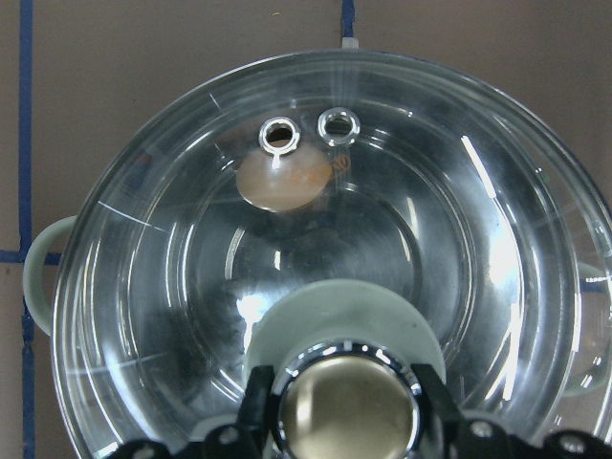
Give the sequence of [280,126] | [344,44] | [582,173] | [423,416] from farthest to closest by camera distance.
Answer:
[344,44] > [280,126] > [582,173] > [423,416]

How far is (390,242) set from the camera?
0.906 ft

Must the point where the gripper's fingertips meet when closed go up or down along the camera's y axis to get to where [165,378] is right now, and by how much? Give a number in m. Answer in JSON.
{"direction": "down", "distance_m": 0.023}

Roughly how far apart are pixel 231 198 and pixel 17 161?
200 mm

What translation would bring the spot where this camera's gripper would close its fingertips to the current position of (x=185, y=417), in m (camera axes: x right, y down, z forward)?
(-0.078, 0.041, 0.075)

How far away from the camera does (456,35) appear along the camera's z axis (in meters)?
0.33

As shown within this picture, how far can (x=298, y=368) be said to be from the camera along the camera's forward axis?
13.6cm

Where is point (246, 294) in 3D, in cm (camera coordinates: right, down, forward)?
(-4.1, 4.3, 27.9)

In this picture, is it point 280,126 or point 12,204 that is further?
point 12,204

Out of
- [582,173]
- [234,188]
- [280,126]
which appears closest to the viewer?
[582,173]

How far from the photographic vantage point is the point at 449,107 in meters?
0.21

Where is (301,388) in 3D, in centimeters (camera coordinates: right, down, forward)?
(-0.3, 4.9, 13.4)

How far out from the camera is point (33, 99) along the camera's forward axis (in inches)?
13.26

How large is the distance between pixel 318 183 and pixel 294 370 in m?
0.14

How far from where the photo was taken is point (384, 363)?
135mm

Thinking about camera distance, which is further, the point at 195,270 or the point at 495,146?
the point at 195,270

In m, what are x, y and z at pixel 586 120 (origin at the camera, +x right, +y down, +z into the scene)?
(0.207, -0.080, 0.332)

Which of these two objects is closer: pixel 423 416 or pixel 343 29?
pixel 423 416

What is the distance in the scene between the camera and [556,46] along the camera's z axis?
32.9cm

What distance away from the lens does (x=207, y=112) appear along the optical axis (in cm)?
21.3

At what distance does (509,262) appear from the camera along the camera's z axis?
0.791 ft

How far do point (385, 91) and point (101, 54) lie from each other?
9.33 inches

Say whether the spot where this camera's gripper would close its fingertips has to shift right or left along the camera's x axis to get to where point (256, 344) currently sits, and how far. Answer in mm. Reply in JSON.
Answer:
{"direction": "left", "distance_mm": 31}

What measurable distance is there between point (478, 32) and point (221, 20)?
19.2 cm

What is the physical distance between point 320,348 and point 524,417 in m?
0.14

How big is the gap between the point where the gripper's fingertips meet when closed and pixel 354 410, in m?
0.03

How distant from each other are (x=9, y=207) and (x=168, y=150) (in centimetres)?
20.9
